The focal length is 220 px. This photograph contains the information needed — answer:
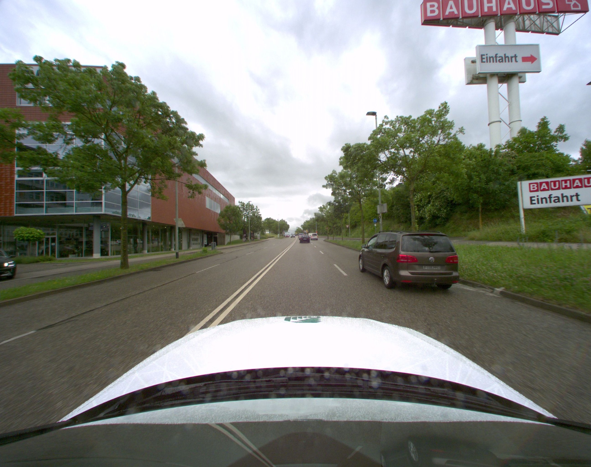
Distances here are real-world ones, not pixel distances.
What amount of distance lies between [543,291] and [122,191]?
1641 centimetres

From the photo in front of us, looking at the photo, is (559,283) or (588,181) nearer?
(559,283)

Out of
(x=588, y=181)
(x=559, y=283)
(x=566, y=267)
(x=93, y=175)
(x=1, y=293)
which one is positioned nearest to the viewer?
(x=559, y=283)

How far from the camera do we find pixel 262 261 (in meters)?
12.9

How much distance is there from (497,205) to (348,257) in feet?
55.9

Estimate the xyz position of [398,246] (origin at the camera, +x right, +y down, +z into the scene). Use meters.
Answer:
(2.87, 0.40, 6.44)

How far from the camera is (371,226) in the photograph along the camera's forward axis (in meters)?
46.9

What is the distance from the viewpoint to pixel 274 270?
30.5ft

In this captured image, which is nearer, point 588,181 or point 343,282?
point 343,282

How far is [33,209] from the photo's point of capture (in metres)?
20.5

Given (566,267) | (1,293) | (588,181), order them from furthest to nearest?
1. (588,181)
2. (1,293)
3. (566,267)

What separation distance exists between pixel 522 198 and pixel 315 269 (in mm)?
12196

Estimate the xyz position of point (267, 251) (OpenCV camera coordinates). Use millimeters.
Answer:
(-3033, 1773, 20603)

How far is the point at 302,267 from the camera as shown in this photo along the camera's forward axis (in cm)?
1030

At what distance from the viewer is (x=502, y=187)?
19402 mm

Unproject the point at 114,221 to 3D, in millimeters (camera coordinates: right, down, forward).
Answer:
(-22370, -1219, 26743)

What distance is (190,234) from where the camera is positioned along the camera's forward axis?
4345 cm

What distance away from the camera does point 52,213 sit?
20666mm

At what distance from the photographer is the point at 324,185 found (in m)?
22.2

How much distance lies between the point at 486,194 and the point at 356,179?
57.2 ft

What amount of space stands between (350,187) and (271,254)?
9.10 m

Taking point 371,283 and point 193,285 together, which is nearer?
point 371,283

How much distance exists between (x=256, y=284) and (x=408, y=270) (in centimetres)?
428
